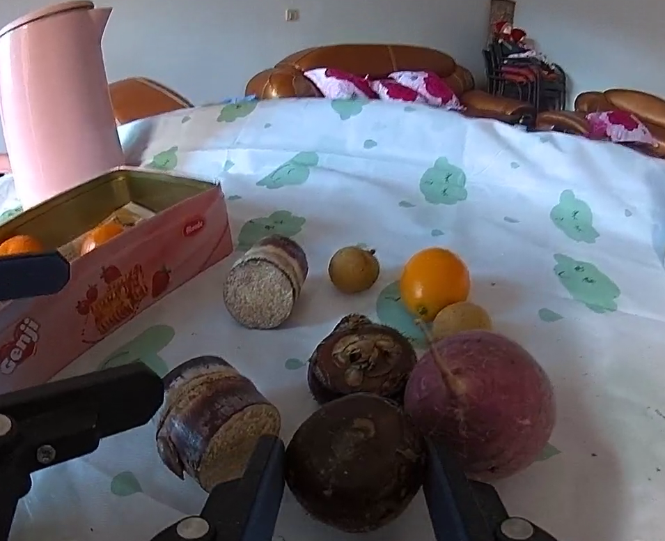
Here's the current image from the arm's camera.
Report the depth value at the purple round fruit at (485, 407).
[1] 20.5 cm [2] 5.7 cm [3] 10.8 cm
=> 3
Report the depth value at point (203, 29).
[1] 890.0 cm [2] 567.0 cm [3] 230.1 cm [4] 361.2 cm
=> 3
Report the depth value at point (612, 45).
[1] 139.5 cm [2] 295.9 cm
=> 2
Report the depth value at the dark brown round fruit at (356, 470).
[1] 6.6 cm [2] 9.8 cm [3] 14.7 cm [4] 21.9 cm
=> 2
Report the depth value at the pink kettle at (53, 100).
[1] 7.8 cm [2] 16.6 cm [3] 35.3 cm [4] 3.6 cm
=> 3
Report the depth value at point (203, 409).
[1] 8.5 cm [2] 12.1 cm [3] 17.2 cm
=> 2
